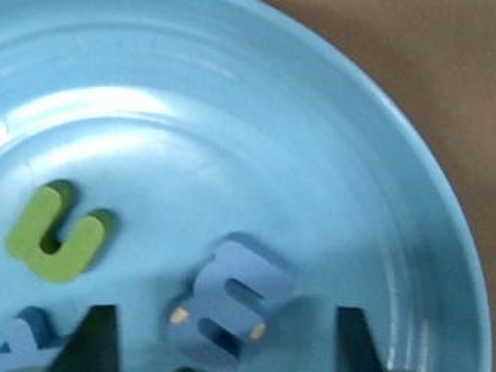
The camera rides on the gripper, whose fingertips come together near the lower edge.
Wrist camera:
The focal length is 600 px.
forward reach from the jaw tips to the blue plate located at <120, 62>: 0.6 centimetres
forward reach from the jaw tips to the blue letter located at <22, 338>: 0.7 centimetres
finger alignment to the blue letter located at <22, 338>: left: 5.8 centimetres, then up: 0.2 centimetres
the blue plate located at <120, 62> left or right of hand: left
